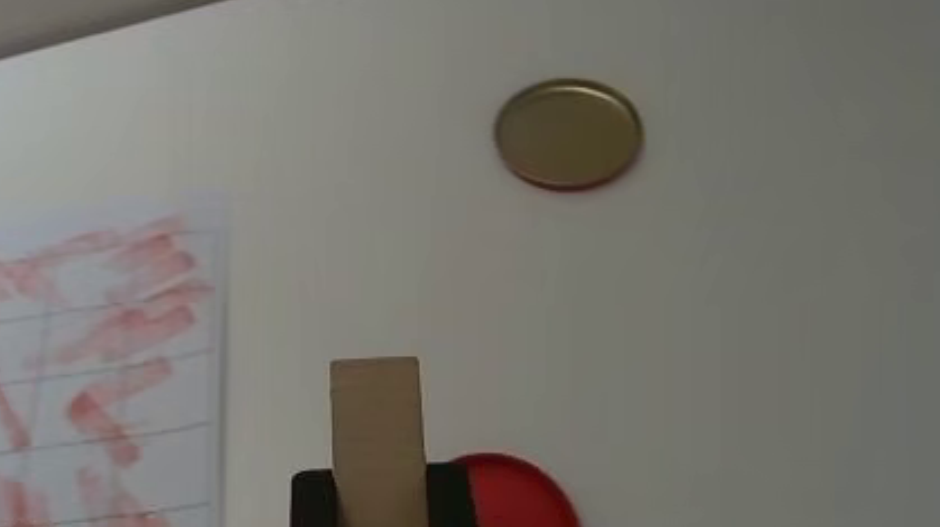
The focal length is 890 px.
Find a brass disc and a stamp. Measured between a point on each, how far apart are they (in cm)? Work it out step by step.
Brass disc: at (570, 135), depth ≈ 40.3 cm
Stamp: at (380, 467), depth ≈ 16.8 cm
Difference across the image ≈ 13.6 cm
Depth difference = 40.3 - 16.8 = 23.5 cm
Straight-line distance = sqrt(difference across the image^2 + depth difference^2) = sqrt(13.6^2 + 23.5^2) = 27.2 cm
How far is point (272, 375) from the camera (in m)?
0.361
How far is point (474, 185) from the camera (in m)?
0.399
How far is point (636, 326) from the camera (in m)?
0.347
